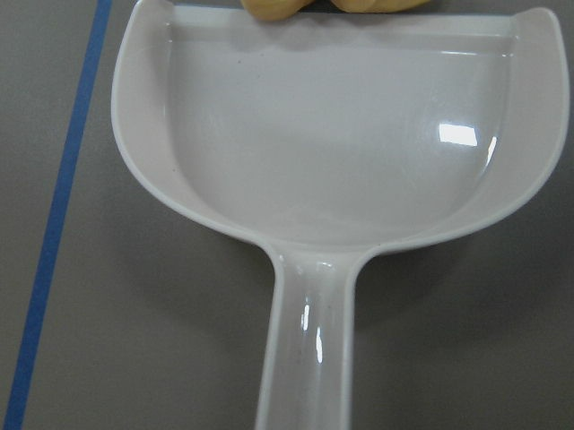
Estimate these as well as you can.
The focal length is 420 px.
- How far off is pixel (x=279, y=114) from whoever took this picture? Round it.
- The camera is 0.25 m from pixel (x=279, y=114).
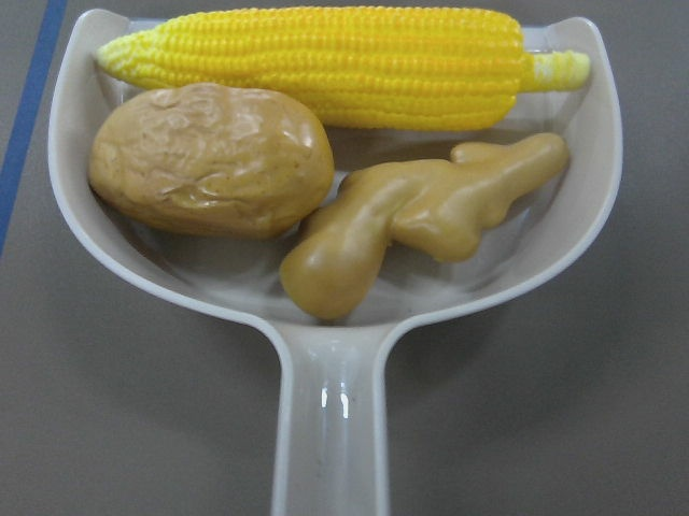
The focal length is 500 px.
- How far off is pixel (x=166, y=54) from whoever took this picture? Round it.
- The camera is 0.20 m from pixel (x=166, y=54).
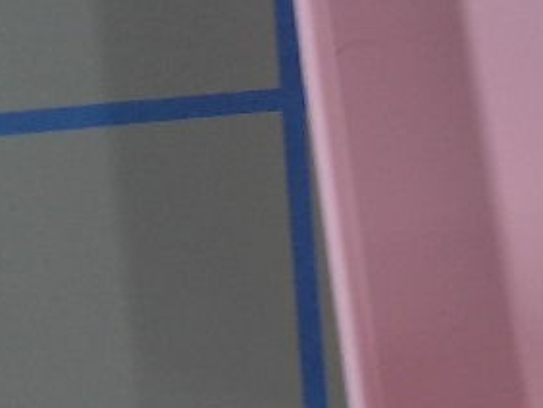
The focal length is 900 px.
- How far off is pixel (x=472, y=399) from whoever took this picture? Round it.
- The camera is 0.36 m from pixel (x=472, y=399).
